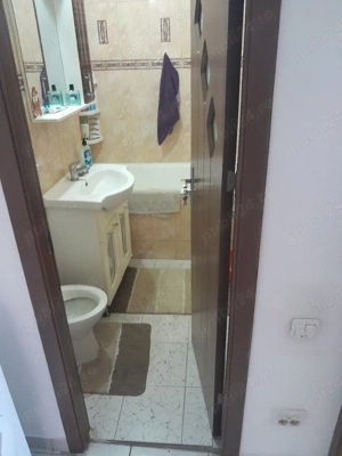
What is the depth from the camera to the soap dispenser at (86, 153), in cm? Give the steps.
Opposite edges: (84, 138), (88, 168)
Actual span across the line of sight: about 20.8 cm
Span in the image = sqrt((88 - 84)^2 + (168 - 138)^2) = 30 px
Focal length: about 360 px
Distance from the camera = focal length * actual span / span in the image = 360 * 20.8 / 30 = 249.6 cm
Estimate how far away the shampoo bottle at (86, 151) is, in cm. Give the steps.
Opposite edges: (84, 138), (88, 168)
Actual span across the line of sight: about 20.8 cm
Span in the image = sqrt((88 - 84)^2 + (168 - 138)^2) = 30 px
Distance from the camera = focal length * actual span / span in the image = 360 * 20.8 / 30 = 249.6 cm
